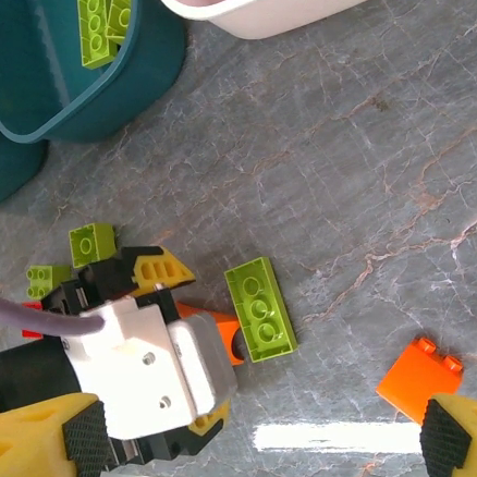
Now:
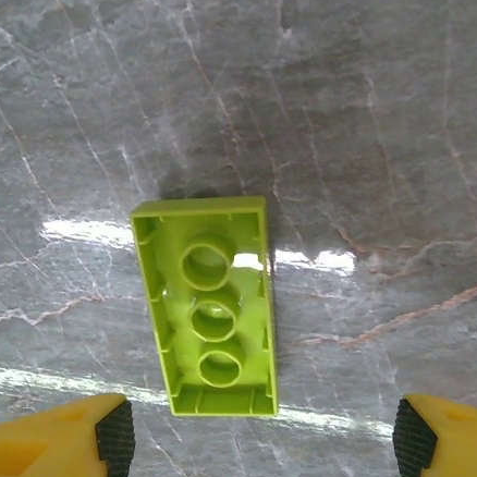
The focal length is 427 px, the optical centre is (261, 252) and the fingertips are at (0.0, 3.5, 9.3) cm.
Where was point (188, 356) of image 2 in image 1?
[253, 327]
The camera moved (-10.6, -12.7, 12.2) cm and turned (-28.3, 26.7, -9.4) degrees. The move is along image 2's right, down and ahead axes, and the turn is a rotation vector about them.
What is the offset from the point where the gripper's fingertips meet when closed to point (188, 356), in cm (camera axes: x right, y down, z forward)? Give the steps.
Same point in image 1: (253, 327)
Lens distortion: small
Without the rotation = (253, 327) rotated by (28.3, -26.7, 9.4) degrees = (32, 80)
Disparity in y = 80 − 356 = -276 px
Pixels from centre = 80 − 252 = -172 px
Depth = (focal length × move down − pixels from centre × move ahead) ÷ disparity = (427 × (-12.7) − (-172) × 12.2) ÷ (-276) = (-5422.9 − (-2098.4)) ÷ (-276) = -3324.5 ÷ (-276) = 12.0 cm
Right of the camera = (x − centre x) × depth ÷ focal length = (188 − 261) × 12.0 ÷ 427 = -2.1 cm
Down from the camera = (y − centre y) × depth ÷ focal length = (356 − 252) × 12.0 ÷ 427 = 2.9 cm
Offset = (right, down, depth) − fingertips = (-2.1, 2.9, 12.0) − (0.0, 3.5, 9.3) = (-2.1, -0.6, 2.7) cm
Would the fingertips close on that exact spot? no
